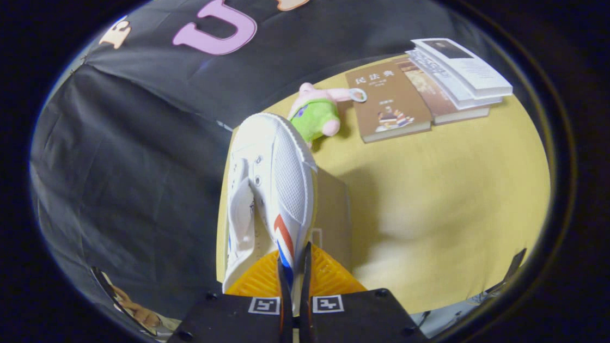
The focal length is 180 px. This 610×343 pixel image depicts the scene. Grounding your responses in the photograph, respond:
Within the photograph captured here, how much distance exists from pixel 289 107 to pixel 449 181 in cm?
57.9

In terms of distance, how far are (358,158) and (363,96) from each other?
185mm

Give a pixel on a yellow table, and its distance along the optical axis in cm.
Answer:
[433,196], 28.0 cm

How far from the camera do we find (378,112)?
371 millimetres

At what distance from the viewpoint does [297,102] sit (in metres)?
0.431

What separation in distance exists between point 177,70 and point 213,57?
207 millimetres

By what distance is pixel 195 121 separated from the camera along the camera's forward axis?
82.5 cm

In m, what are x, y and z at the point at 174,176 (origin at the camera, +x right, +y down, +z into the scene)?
(-0.598, 0.019, 0.665)

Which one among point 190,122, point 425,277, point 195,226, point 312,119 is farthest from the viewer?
point 190,122

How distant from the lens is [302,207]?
0.121 m

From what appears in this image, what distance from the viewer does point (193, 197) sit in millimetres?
714

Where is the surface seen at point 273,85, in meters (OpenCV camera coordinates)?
(-0.140, -0.455, 0.726)

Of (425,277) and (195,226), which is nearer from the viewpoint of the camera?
(425,277)

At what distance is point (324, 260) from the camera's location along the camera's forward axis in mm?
112

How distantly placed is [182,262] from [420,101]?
104.0cm

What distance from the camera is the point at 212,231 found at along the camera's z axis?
28.64 inches

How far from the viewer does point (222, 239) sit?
612 mm

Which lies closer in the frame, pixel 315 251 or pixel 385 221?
pixel 315 251

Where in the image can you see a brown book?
(389,105)

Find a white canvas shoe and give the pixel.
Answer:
[269, 196]
